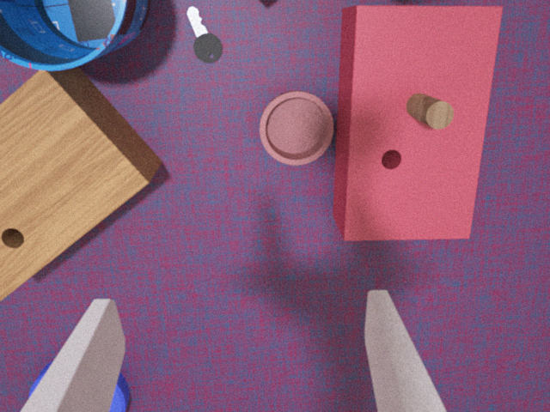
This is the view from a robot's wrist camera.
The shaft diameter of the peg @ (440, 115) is 18 mm.
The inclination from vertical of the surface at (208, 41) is 90 degrees.
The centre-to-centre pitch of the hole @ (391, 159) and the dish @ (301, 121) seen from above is 70 mm.
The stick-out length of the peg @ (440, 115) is 44 mm.
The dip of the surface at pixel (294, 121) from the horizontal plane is 0 degrees.
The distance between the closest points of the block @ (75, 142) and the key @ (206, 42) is 78 mm.
